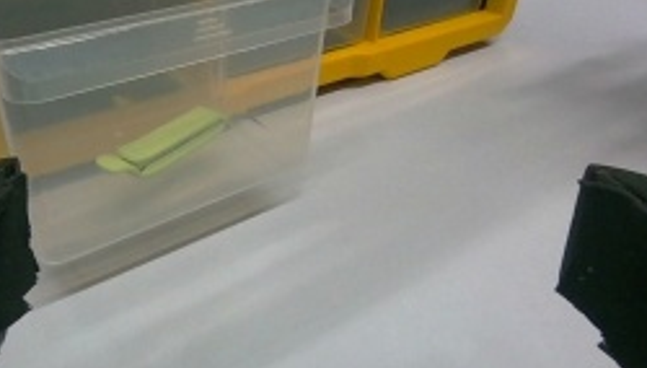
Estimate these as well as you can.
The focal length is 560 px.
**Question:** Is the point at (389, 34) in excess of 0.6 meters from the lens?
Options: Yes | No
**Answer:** No

